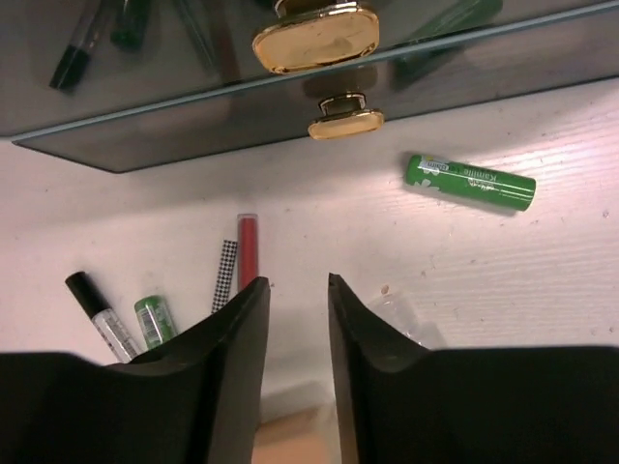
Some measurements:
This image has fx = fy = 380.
Question: Sweeping the gripper from the image's left edge toward its right edge, which object does it meet first, the black-and-white tube at pixel x=102, y=314 or the red pencil at pixel x=248, y=246?
Answer: The black-and-white tube

Question: Turn the image a quarter turn anticlockwise: which of the black-and-white tube at pixel x=102, y=314 or the green stick at pixel x=469, y=182 is then nearer the right-hand edge?
Answer: The black-and-white tube

Question: If someone meant to list the black-and-white tube at pixel x=102, y=314 and the beige block at pixel x=293, y=440 from left to right but mistakenly went right to left, which would they name first, the black-and-white tube at pixel x=102, y=314 or the beige block at pixel x=293, y=440?
Answer: The beige block

Question: Which direction, right or left, in the image should the green stick at pixel x=469, y=182 be carried to place it onto the red pencil at pixel x=248, y=246?
Answer: Left

Question: If the arms must not cross, with one working from the image's left and the other from its right, which object goes to the right arm, the green stick at pixel x=469, y=182 or the beige block at pixel x=293, y=440?
Answer: The green stick

